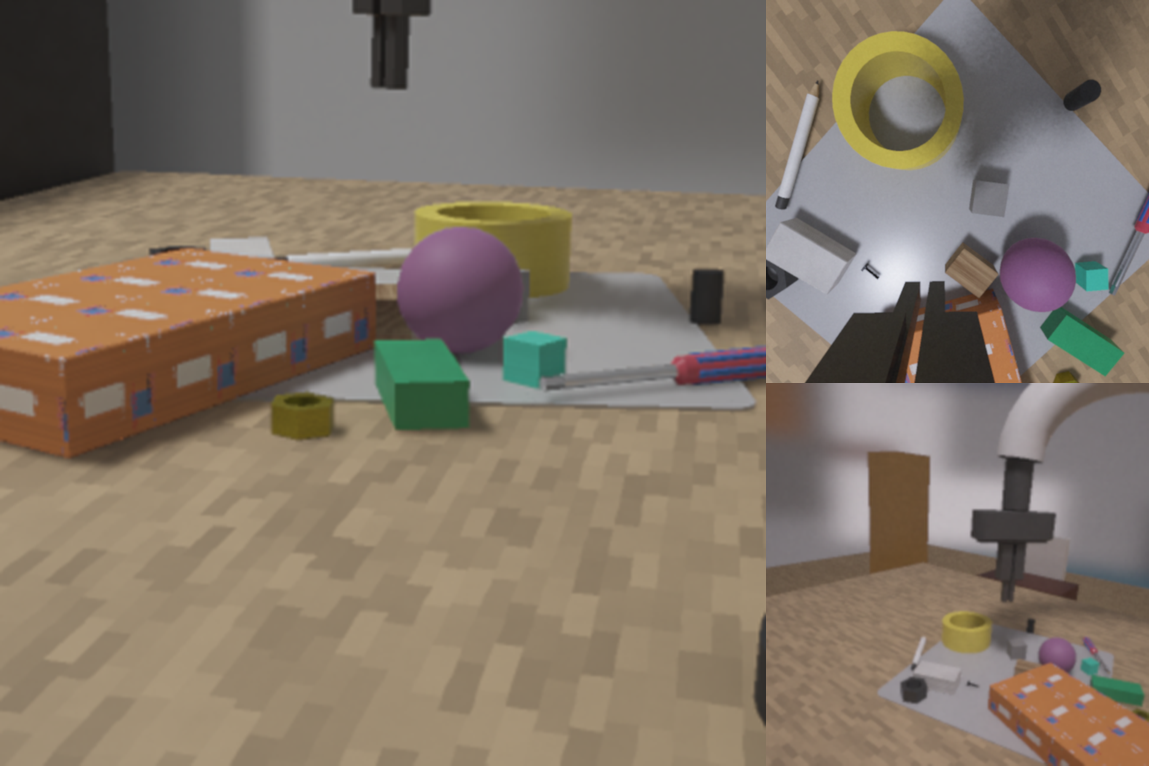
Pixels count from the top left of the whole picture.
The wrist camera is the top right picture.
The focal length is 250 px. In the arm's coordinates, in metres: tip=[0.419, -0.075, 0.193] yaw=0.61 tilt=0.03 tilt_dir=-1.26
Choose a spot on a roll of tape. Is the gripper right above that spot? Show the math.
Roll of tape: at (882, 68)
Going straight down, the gripper lands at: (935, 232)
Error right in the image: about -0.043 m
Error up in the image: about 0.151 m
Image right, in the arm's axes = (cos(yaw), sin(yaw)) = (cos(0.61), sin(0.61)) = (0.820, 0.573)
Image up, in the arm's axes = (-sin(yaw), cos(yaw)) = (-0.573, 0.820)
Move = error right * image right + error up * image up = -0.043 * (0.820, 0.573) + 0.151 * (-0.573, 0.820) = (-0.122, 0.099) m
New position = tip + move = (0.419, -0.075) + (-0.122, 0.099) = (0.297, 0.024) m
Length of the move = sqrt((-0.122)^2 + 0.099^2) = 0.157 m
Lined up (within 0.02 m)? 0.157 >= 0.02, so no
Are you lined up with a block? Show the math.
Block: at (970, 269)
Going straight down, the gripper lands at: (935, 232)
Error right in the image: about 0.034 m
Error up in the image: about -0.031 m
Image right, in the arm's axes = (cos(yaw), sin(yaw)) = (cos(0.61), sin(0.61)) = (0.820, 0.573)
Image up, in the arm's axes = (-sin(yaw), cos(yaw)) = (-0.573, 0.820)
Move = error right * image right + error up * image up = 0.034 * (0.820, 0.573) + (-0.031) * (-0.573, 0.820) = (0.046, -0.006) m
New position = tip + move = (0.419, -0.075) + (0.046, -0.006) = (0.465, -0.081) m
Length of the move = sqrt(0.046^2 + (-0.006)^2) = 0.046 m
Lined up (within 0.02 m)? 0.046 >= 0.02, so no
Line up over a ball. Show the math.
Ball: at (1037, 275)
Going straight down, the gripper lands at: (935, 232)
Error right in the image: about 0.084 m
Error up in the image: about -0.021 m
Image right, in the arm's axes = (cos(yaw), sin(yaw)) = (cos(0.61), sin(0.61)) = (0.820, 0.573)
Image up, in the arm's axes = (-sin(yaw), cos(yaw)) = (-0.573, 0.820)
Move = error right * image right + error up * image up = 0.084 * (0.820, 0.573) + (-0.021) * (-0.573, 0.820) = (0.081, 0.031) m
New position = tip + move = (0.419, -0.075) + (0.081, 0.031) = (0.500, -0.044) m
Length of the move = sqrt(0.081^2 + 0.031^2) = 0.087 m
Lined up before the move (within 0.02 m)? 0.087 >= 0.02, so no
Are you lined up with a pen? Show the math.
Pen: at (797, 147)
Going straight down, the gripper lands at: (935, 232)
Error right in the image: about -0.132 m
Error up in the image: about 0.086 m
Image right, in the arm's axes = (cos(yaw), sin(yaw)) = (cos(0.61), sin(0.61)) = (0.820, 0.573)
Image up, in the arm's axes = (-sin(yaw), cos(yaw)) = (-0.573, 0.820)
Move = error right * image right + error up * image up = -0.132 * (0.820, 0.573) + 0.086 * (-0.573, 0.820) = (-0.158, -0.005) m
New position = tip + move = (0.419, -0.075) + (-0.158, -0.005) = (0.261, -0.080) m
Length of the move = sqrt((-0.158)^2 + (-0.005)^2) = 0.158 m
Lined up (within 0.02 m)? 0.158 >= 0.02, so no
